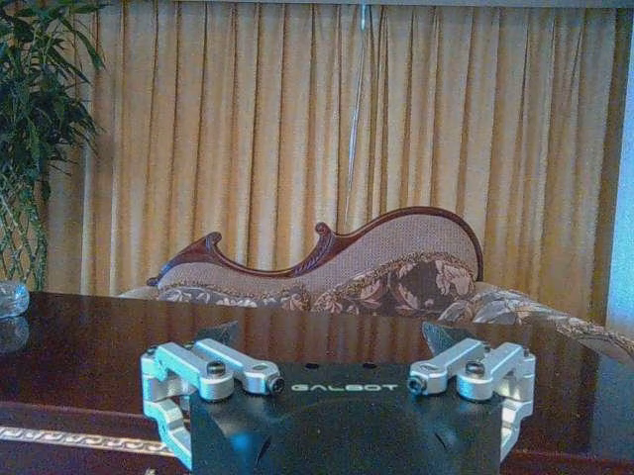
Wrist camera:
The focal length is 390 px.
Tell me the distance from the viewpoint to the point at x=213, y=32. Reply in plain English. Answer: Around 249 cm.
Tell me the distance from the viewpoint to the point at x=305, y=141. Reply in plain English. Answer: Around 249 cm.
Tell me the distance from the viewpoint to the point at x=457, y=181. Reply in plain English. Answer: Around 247 cm.
Tell me the distance from the viewpoint to the point at x=244, y=34. Reply in plain English. Answer: Around 248 cm.
Tell me the distance from the viewpoint to the point at x=549, y=194. Reply in plain English. Answer: Around 243 cm.
Tell me the distance from the viewpoint to the point at x=565, y=276. Reply in plain English. Answer: Around 245 cm.
